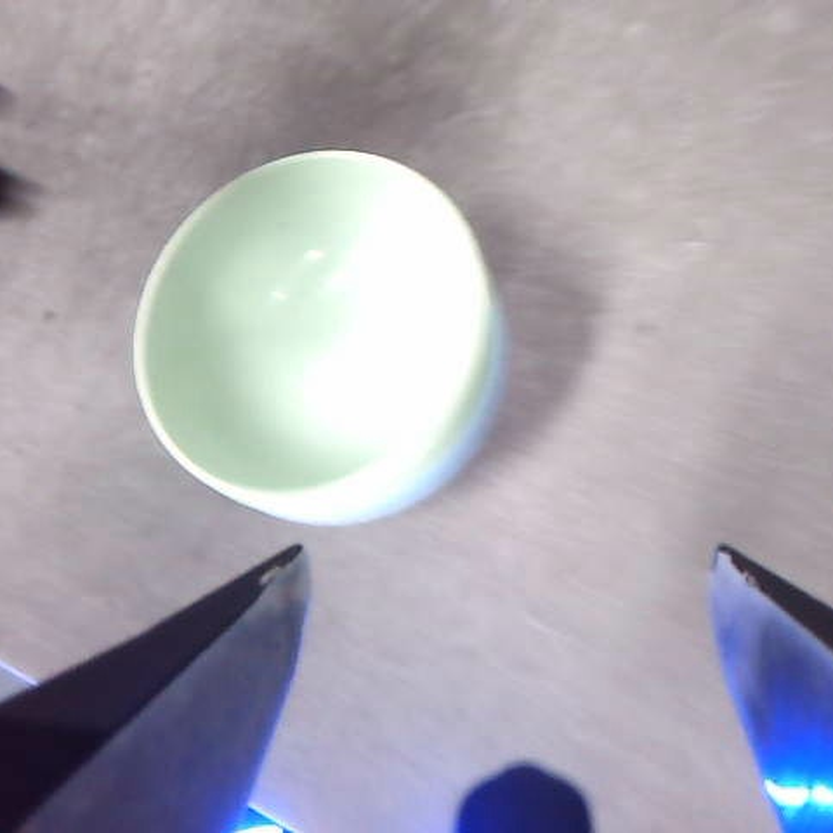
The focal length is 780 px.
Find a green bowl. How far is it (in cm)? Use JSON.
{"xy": [318, 321], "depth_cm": 36.2}
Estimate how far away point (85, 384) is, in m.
0.388
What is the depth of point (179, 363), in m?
0.304
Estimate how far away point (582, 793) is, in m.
0.309
